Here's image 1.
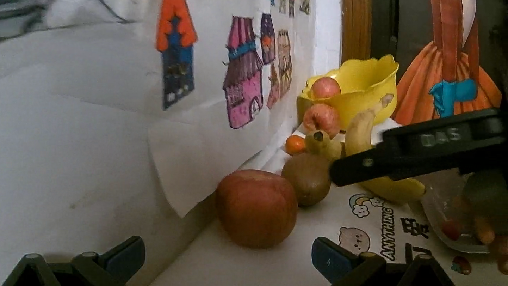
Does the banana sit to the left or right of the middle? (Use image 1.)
right
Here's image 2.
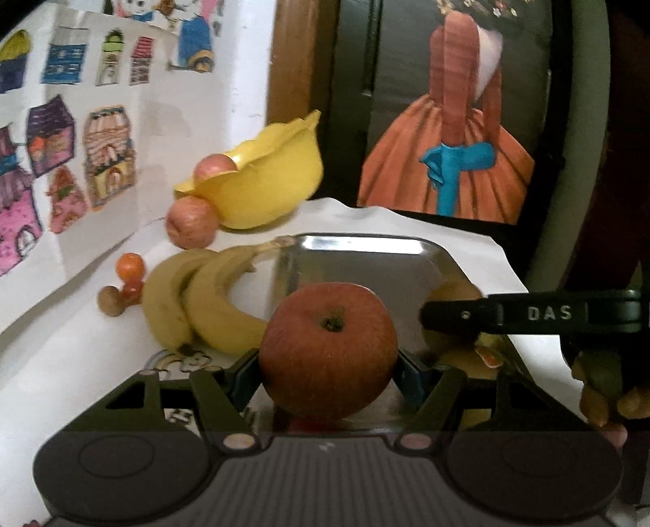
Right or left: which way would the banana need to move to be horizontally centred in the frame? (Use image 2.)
right
